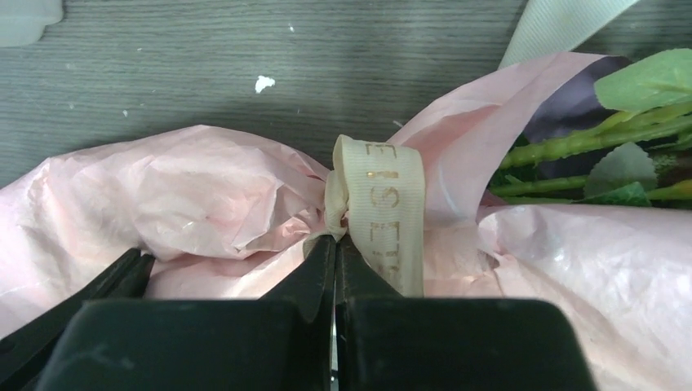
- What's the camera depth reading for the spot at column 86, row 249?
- 0.22 metres
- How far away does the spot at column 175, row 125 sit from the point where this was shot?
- 0.18 metres
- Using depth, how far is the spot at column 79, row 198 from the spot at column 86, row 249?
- 0.04 metres
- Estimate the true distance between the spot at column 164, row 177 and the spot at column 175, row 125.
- 0.03 metres
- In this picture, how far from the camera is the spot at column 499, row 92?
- 0.12 metres
